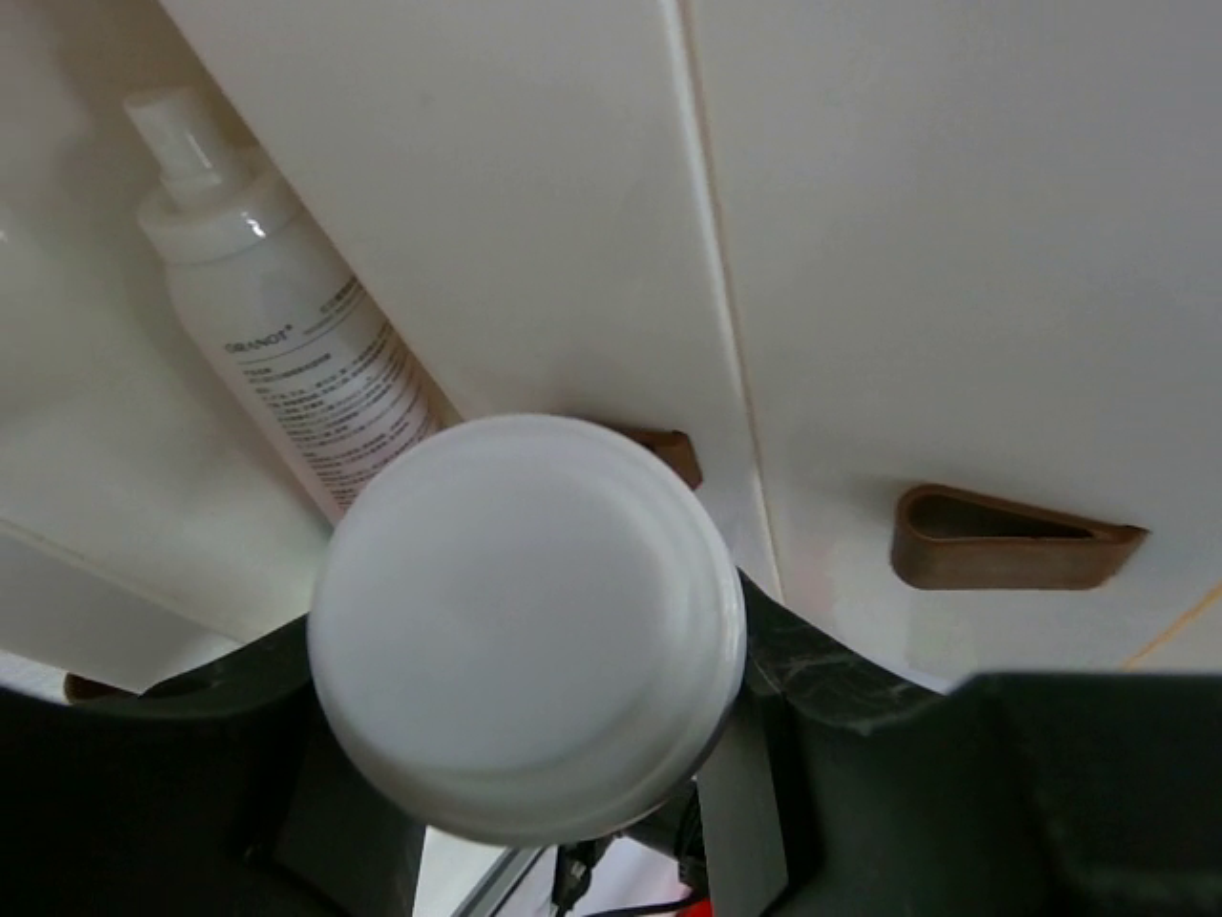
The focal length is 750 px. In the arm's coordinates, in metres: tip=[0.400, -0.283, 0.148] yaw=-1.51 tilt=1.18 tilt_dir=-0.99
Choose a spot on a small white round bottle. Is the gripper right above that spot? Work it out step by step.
Small white round bottle: pixel (270, 300)
Spot straight below the gripper: (162, 449)
Offset right in the image ≈ 0.003 m
Offset up in the image ≈ 0.043 m
Image right, in the arm's axes = (cos(yaw), sin(yaw)) = (cos(-1.51), sin(-1.51)) = (0.061, -0.998)
Image up, in the arm's axes = (-sin(yaw), cos(yaw)) = (0.998, 0.061)
Move = offset right · image right + offset up · image up = 0.003 · (0.061, -0.998) + 0.043 · (0.998, 0.061) = (0.043, 0.000) m
Goal = tip + move = (0.400, -0.283) + (0.043, 0.000) = (0.443, -0.283) m
Length of the move = √(0.043² + 0.000²) = 0.043 m
Lined up (within 0.02 m)? 0.043 ≥ 0.02, so no
